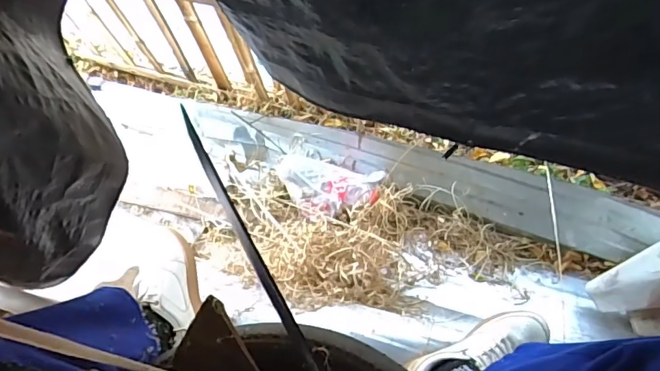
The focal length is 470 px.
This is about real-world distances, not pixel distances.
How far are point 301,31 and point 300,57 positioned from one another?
55mm

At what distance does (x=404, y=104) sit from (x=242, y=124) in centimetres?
60.6

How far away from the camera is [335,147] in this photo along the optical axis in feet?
3.588

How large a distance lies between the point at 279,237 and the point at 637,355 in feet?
2.295

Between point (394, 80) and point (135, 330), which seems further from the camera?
point (135, 330)

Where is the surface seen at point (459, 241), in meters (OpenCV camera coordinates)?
(0.284, 0.124, 1.031)

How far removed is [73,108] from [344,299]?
579mm

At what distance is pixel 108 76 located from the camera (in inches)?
53.41

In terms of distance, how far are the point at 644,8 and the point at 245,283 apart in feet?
2.609

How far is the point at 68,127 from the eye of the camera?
0.629 metres

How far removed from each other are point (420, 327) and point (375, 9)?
617 mm

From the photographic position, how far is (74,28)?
4.190 ft

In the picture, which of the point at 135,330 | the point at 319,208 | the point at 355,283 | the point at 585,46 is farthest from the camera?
the point at 319,208

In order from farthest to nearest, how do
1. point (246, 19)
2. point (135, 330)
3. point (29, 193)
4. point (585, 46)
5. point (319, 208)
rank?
point (319, 208)
point (135, 330)
point (29, 193)
point (246, 19)
point (585, 46)

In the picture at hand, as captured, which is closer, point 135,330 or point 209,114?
point 135,330

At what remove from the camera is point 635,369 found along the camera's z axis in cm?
43.4

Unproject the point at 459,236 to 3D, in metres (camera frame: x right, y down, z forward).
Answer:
(0.286, 0.112, 1.030)

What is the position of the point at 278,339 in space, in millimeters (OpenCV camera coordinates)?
(-69, 208, 631)

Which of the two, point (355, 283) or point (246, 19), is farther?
point (355, 283)

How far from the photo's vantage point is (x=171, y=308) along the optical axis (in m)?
0.807

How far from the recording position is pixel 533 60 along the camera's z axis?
0.479 metres

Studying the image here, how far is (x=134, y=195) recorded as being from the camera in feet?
3.659

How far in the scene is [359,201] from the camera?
3.362ft
